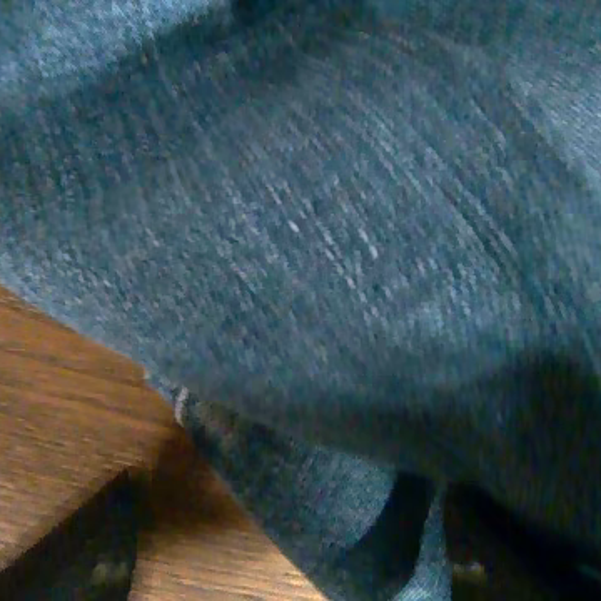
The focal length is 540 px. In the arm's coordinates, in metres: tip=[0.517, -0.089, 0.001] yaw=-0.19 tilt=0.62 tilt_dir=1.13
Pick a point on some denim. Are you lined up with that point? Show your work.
Denim: at (431, 224)
Spot straight below the gripper: (285, 488)
Gap right in the picture ≈ 0.027 m
Gap up in the picture ≈ 0.049 m
Picture right, in the arm's axes = (cos(yaw), sin(yaw)) = (cos(-0.19), sin(-0.19)) = (0.982, -0.189)
Picture up, in the arm's axes = (-sin(yaw), cos(yaw)) = (0.189, 0.982)
Move = gap right × picture right + gap up × picture up = 0.027 × (0.982, -0.189) + 0.049 × (0.189, 0.982) = (0.036, 0.043) m
New position = tip + move = (0.517, -0.089) + (0.036, 0.043) = (0.553, -0.046) m
Distance to move = √(0.036² + 0.043²) = 0.056 m
Lined up (within 0.02 m)? 0.056 ≥ 0.02, so no
